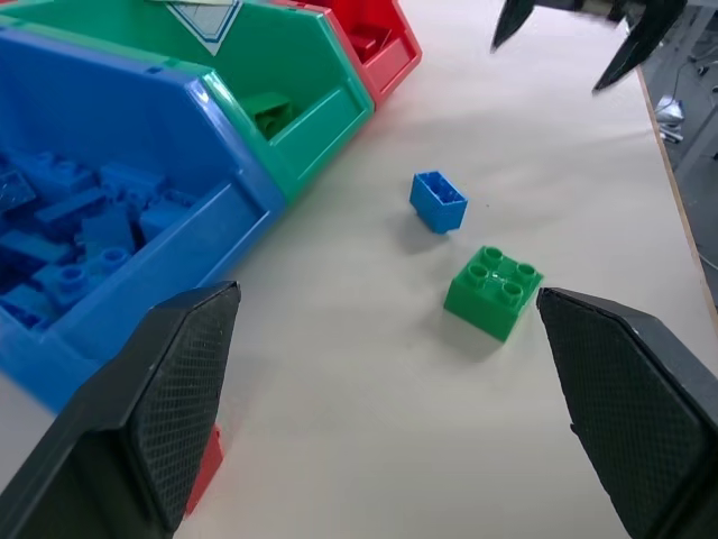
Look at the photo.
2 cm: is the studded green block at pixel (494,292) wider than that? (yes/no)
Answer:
yes
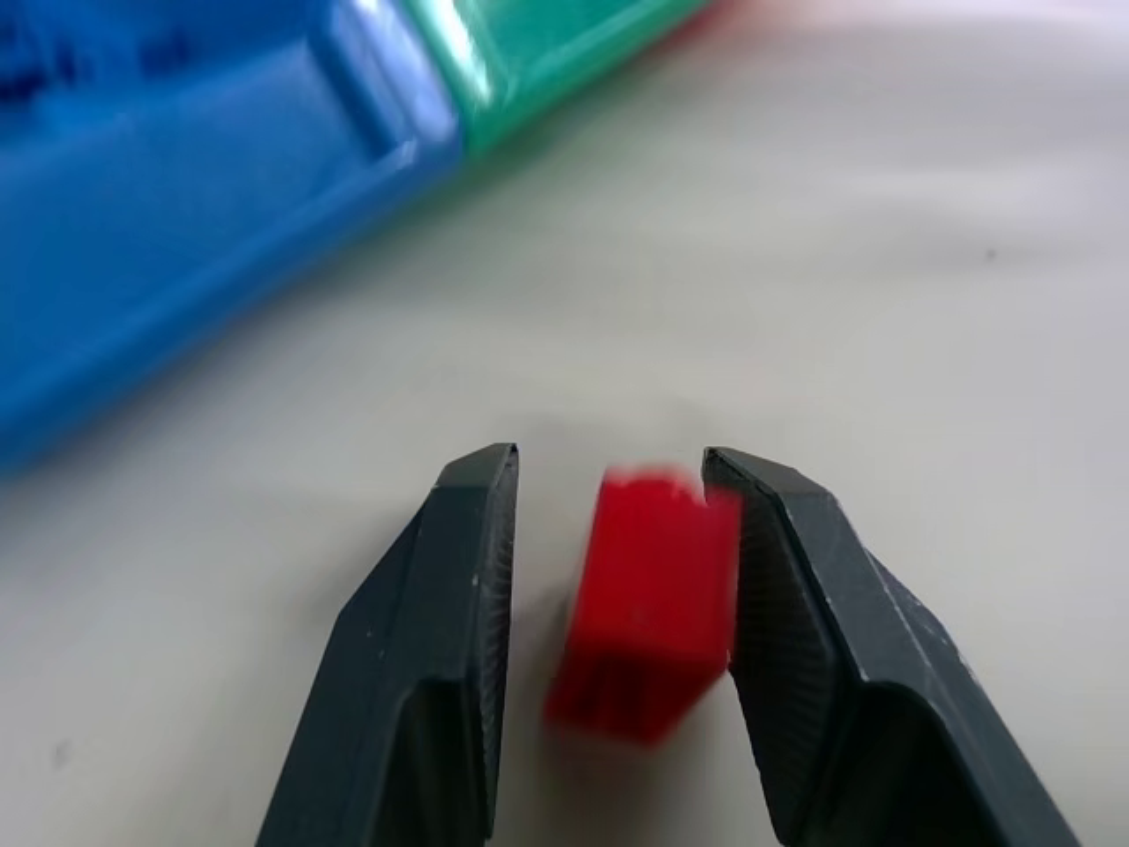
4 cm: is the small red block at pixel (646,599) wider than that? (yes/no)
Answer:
no
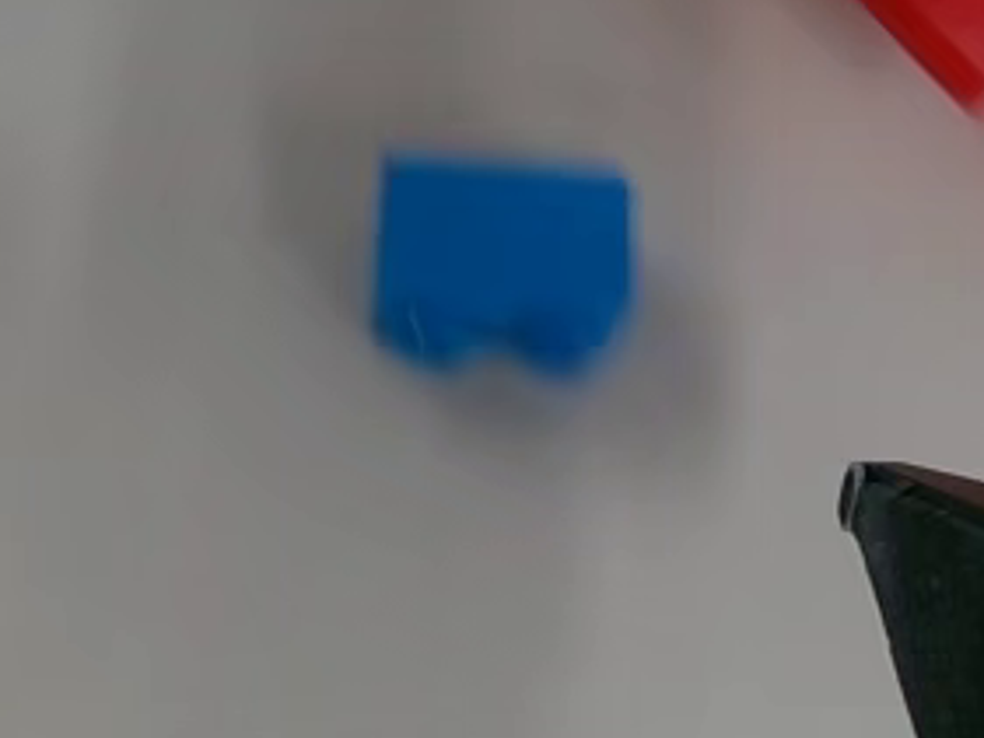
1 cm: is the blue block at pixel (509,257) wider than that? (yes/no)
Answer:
yes
